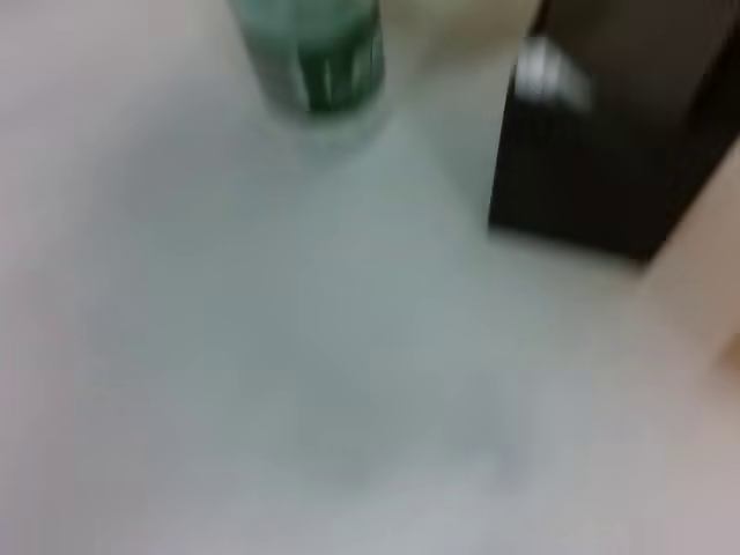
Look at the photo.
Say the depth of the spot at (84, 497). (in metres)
Estimated at 0.290 m.
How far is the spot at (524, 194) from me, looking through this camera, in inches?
Depth: 11.0 in.
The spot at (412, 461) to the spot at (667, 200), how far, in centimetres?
Estimated: 14.0 cm.
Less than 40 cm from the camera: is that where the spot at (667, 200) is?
yes
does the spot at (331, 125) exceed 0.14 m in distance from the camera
yes
